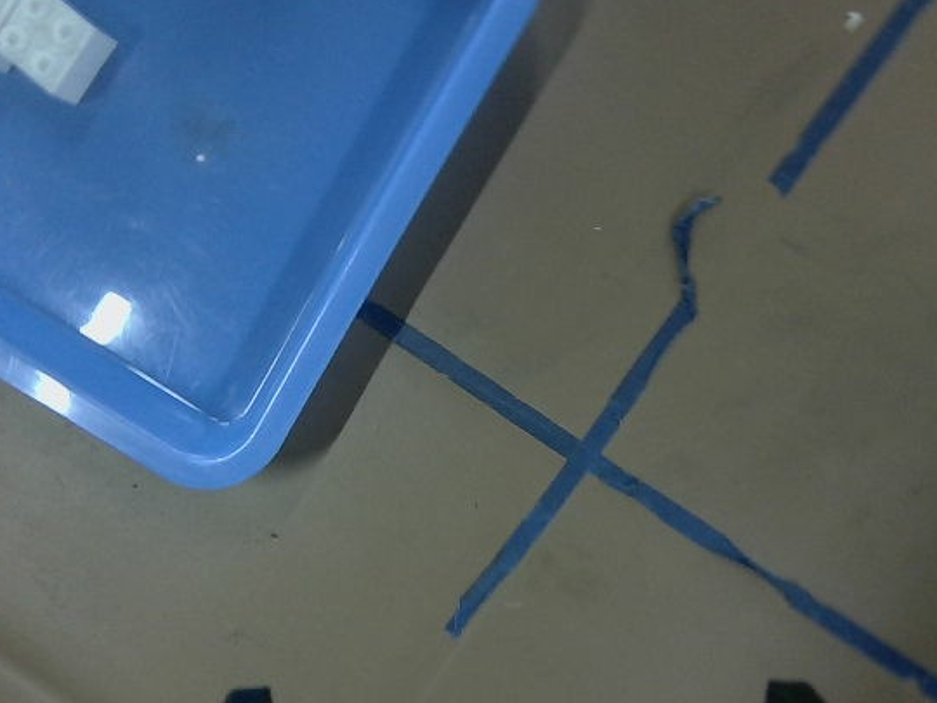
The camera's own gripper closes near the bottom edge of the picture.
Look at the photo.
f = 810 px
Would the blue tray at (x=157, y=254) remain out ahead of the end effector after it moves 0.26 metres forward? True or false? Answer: False
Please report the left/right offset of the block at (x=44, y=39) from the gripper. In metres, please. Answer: Just about 0.178 metres left.
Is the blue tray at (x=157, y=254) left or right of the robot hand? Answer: For the blue tray at (x=157, y=254), it's left.
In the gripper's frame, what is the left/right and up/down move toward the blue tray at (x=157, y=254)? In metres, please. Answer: The gripper should go 0.142 metres left and 0.104 metres up.
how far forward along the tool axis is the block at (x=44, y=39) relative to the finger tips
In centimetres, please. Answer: About 18.4 centimetres, forward only.
